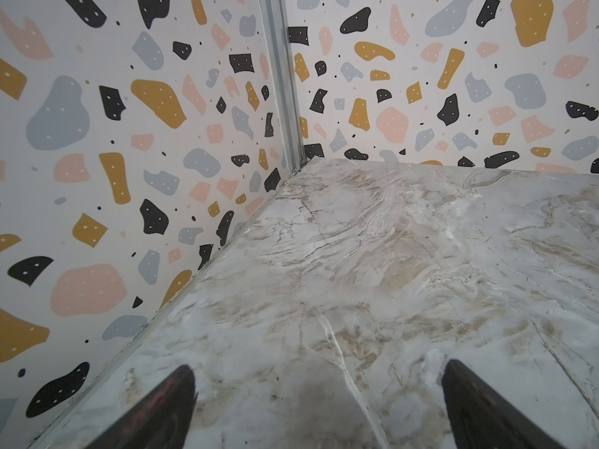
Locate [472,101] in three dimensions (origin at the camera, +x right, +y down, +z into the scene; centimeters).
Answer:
(27.6, -18.2, 39.0)

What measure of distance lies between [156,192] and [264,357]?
0.751ft

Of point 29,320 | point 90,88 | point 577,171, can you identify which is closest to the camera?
point 29,320

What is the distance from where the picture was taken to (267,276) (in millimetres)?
291

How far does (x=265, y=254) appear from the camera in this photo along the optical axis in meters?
0.32

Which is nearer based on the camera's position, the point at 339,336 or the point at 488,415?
the point at 488,415

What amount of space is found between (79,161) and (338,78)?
0.39 meters

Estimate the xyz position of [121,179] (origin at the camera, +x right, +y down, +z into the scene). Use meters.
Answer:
(-0.189, -0.044, 0.289)

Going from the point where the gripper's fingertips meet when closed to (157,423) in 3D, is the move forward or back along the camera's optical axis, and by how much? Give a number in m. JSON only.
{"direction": "back", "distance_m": 0.018}

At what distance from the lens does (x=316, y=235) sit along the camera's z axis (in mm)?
335

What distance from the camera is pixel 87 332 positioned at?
271 millimetres

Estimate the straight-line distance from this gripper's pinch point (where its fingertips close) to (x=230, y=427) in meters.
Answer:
0.13

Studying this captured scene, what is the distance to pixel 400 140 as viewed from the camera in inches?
18.46

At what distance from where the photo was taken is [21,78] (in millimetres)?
224

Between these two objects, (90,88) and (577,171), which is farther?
(577,171)

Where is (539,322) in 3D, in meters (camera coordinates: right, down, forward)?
(0.203, 0.077, 0.195)

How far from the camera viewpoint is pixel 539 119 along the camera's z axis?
0.36 m

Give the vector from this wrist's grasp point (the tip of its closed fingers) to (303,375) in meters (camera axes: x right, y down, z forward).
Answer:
(-0.002, 0.058, 0.106)

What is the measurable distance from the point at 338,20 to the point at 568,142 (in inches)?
15.67

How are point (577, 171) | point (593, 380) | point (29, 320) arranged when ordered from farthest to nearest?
point (577, 171), point (29, 320), point (593, 380)

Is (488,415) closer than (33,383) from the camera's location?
Yes

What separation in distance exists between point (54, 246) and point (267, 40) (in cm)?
41.3

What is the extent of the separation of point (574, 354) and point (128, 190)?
0.43 metres

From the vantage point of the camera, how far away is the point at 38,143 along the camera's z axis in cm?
23.3

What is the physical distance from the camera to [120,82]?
283mm

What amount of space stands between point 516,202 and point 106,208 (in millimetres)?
494

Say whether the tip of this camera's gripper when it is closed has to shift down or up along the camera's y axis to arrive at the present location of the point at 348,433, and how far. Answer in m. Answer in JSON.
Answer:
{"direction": "down", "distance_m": 0.077}
